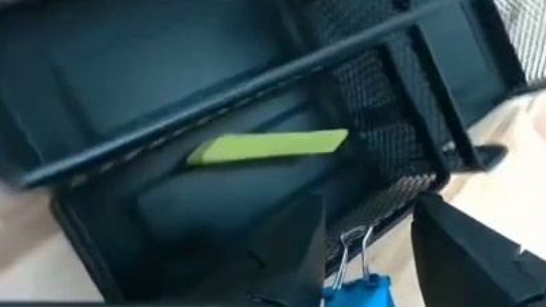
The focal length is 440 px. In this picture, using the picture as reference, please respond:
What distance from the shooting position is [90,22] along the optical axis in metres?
0.142

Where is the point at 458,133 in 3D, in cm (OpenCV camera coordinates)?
(5.9, -0.6, 13.3)

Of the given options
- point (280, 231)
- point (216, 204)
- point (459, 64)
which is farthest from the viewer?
point (459, 64)

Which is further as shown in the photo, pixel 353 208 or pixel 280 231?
pixel 353 208

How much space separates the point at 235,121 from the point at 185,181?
0.086ft

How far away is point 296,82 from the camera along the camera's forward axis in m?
0.164

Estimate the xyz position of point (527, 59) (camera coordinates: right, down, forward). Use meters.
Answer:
(0.126, -0.047, 0.201)

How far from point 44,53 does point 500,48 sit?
0.195 meters

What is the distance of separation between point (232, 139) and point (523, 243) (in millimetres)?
161

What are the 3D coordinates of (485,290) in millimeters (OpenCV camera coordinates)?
(33, 21, 64)

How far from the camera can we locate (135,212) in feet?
0.463

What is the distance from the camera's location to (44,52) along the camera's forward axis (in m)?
0.137

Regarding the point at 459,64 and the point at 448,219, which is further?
the point at 459,64

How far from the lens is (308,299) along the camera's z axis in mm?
74

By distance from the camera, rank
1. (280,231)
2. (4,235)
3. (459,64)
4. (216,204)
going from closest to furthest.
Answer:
(280,231), (4,235), (216,204), (459,64)

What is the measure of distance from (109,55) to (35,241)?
0.189 ft

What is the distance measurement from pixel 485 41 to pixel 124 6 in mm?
166

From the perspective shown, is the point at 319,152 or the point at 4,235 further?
the point at 319,152

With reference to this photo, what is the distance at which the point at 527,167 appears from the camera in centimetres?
21.6

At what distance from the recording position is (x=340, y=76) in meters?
0.166

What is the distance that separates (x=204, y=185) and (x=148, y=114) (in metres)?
0.029

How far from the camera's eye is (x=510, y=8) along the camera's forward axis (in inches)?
7.75

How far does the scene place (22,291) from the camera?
13.0cm
